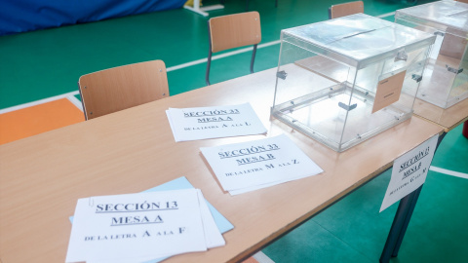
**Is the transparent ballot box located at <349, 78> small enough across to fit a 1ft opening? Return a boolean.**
false

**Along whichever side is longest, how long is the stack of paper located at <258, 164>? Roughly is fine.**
roughly 1ft

